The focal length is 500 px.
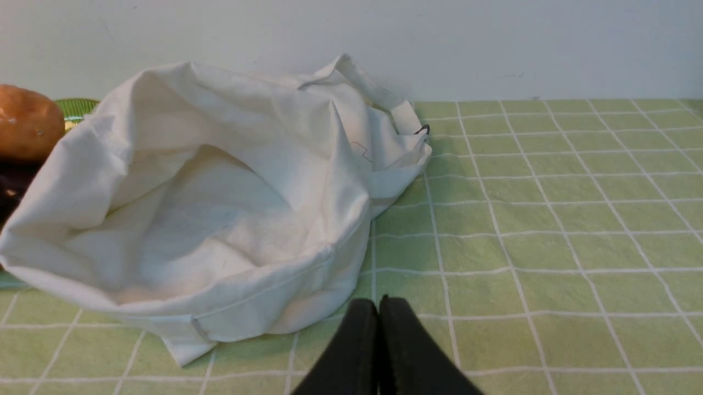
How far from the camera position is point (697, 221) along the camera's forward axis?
1.226ft

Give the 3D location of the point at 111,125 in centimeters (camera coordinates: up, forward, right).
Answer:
(4.9, 31.8, -15.3)

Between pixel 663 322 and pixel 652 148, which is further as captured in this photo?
pixel 652 148

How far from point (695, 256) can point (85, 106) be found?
1.766 ft

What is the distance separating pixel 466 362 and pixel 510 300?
0.188 feet

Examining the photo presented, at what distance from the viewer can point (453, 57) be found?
1.708 ft

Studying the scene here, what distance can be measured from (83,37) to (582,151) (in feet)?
1.693

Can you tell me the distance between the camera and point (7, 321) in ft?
0.989

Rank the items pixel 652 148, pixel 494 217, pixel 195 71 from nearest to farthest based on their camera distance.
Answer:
pixel 195 71, pixel 494 217, pixel 652 148

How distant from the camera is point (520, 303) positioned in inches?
12.25

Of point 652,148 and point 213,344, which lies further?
point 652,148

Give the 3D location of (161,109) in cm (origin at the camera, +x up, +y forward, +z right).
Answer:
(6.3, 33.7, -12.8)

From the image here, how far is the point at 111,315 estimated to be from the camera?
0.850ft

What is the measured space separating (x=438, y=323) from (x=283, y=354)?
0.093 m

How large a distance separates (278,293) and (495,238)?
17.3 cm

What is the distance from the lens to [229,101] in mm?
346

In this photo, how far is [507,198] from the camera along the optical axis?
0.401 metres

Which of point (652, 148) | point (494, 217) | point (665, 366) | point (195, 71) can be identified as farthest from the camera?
point (652, 148)

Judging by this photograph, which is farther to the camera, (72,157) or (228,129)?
(228,129)

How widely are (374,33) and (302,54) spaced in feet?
0.262

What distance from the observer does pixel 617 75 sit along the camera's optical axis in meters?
0.527

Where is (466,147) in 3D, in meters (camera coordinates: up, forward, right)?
(0.051, 0.466, 0.108)

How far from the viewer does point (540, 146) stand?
0.465 metres
